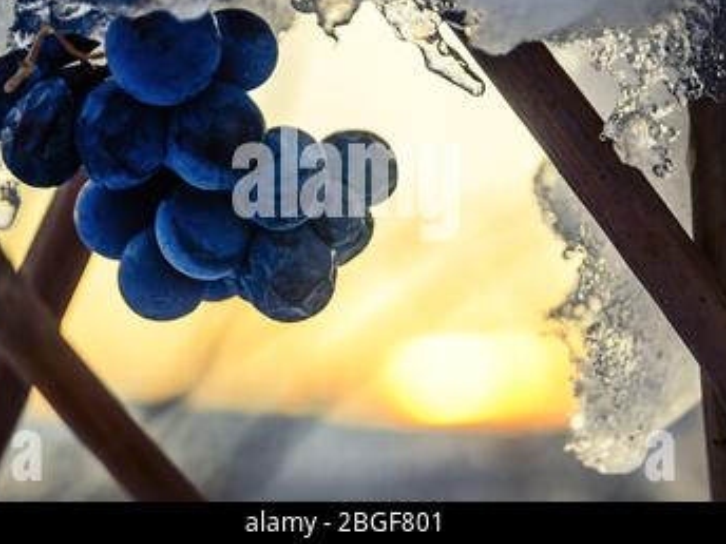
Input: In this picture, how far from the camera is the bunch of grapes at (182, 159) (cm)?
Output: Approximately 22.2 cm
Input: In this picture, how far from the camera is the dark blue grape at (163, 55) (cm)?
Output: Approximately 21.5 cm
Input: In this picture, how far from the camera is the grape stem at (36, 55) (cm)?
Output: Approximately 23.2 cm
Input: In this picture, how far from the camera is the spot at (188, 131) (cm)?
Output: Approximately 22.1 cm
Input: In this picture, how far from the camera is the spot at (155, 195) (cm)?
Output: Approximately 23.6 cm
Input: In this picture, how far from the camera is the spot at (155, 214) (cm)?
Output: Approximately 23.6 cm
